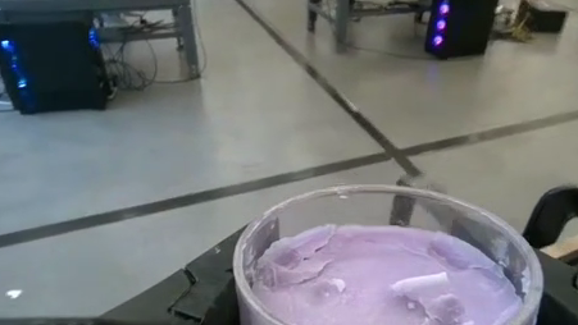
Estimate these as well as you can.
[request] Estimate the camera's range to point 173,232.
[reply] 163.9 cm
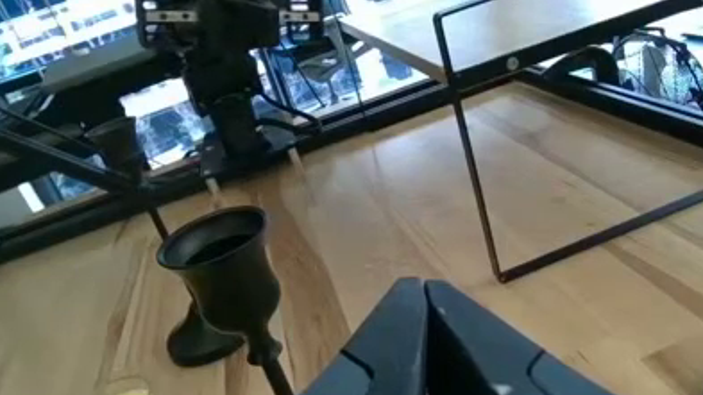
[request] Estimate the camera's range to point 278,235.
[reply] 55.9 cm
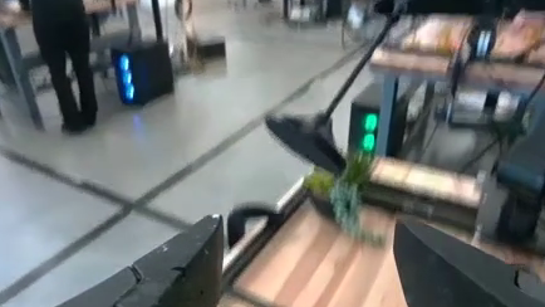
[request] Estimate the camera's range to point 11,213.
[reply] 222.9 cm
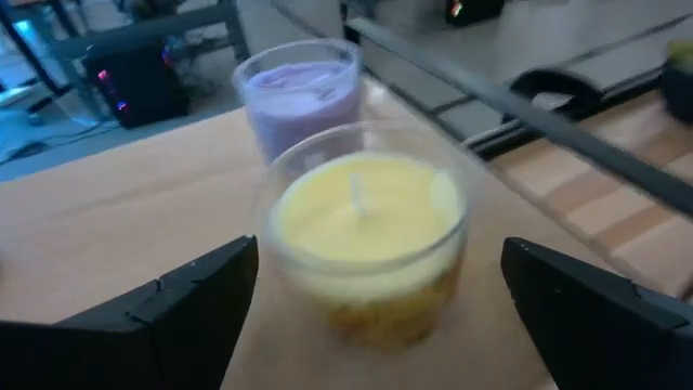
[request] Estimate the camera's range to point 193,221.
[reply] 13.9 cm
